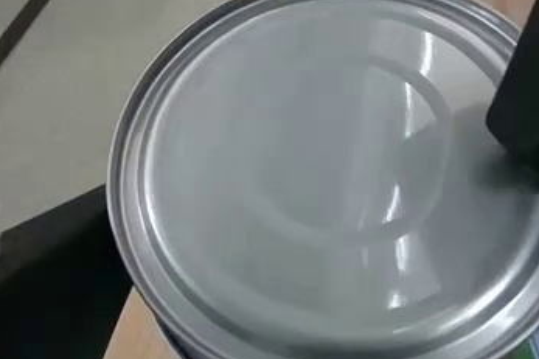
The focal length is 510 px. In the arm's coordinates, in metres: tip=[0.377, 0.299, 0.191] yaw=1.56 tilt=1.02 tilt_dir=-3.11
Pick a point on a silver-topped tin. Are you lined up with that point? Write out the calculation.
Silver-topped tin: at (339, 179)
Going straight down, the gripper lands at: (344, 195)
Gap right in the picture ≈ -0.001 m
Gap up in the picture ≈ -0.011 m (as if seen from straight overhead; perspective puts the point's pixel above the landing spot)
Picture right, in the arm's axes = (cos(yaw), sin(yaw)) = (cos(1.56), sin(1.56)) = (0.011, 1.000)
Picture up, in the arm's axes = (-sin(yaw), cos(yaw)) = (-1.000, 0.011)
Move = gap right × picture right + gap up × picture up = -0.001 × (0.011, 1.000) + (-0.011) × (-1.000, 0.011) = (0.011, -0.001) m
New position = tip + move = (0.377, 0.299) + (0.011, -0.001) = (0.388, 0.298) m
Distance to move = √(0.011² + (-0.001)²) = 0.011 m
Lined up (within 0.02 m)? 0.011 < 0.02, so yes
